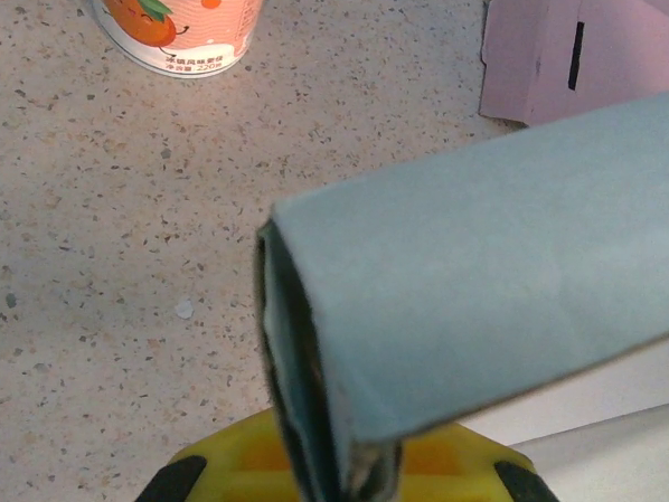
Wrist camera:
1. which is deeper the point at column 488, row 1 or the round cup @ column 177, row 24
the point at column 488, row 1
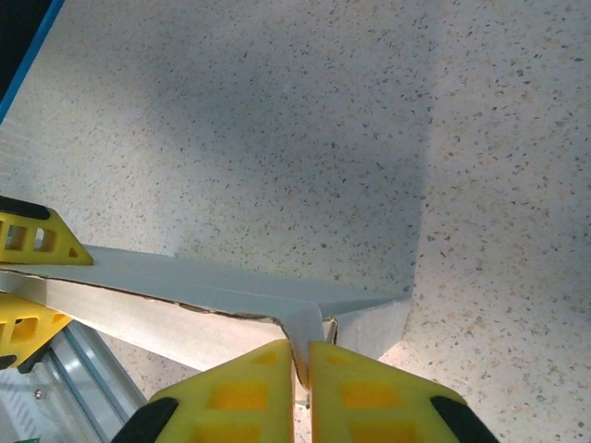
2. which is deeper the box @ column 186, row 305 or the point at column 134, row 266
the point at column 134, row 266
